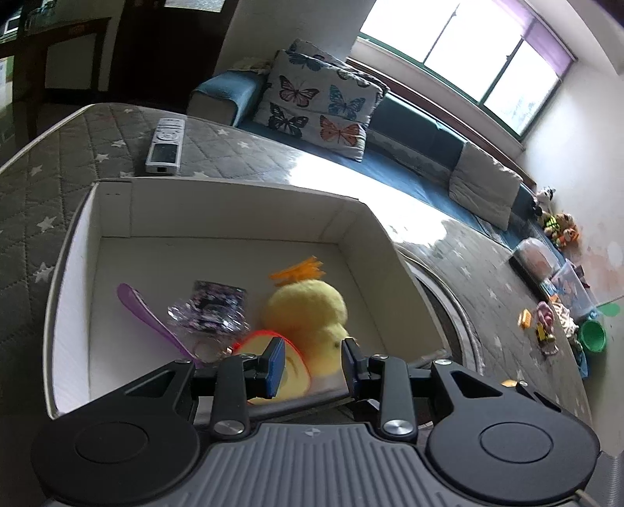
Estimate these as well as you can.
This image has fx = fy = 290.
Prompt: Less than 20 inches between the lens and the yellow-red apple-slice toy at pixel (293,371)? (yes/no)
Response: Yes.

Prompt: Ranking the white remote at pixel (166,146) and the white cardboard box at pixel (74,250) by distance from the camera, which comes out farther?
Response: The white remote.

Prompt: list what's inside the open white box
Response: purple spoon, shiny packet, yellow plush toy, red-edged yellow toy

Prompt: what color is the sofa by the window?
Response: The sofa is blue.

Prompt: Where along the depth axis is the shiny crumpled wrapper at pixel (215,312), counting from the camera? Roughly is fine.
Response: 8 inches.

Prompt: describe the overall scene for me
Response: A gripper is positioned over a table with a grey star-patterned cover, where an open box holds a few small items. Behind it is a sofa with cushions under a wide window, and there's a cluster of toys and containers off to the right.

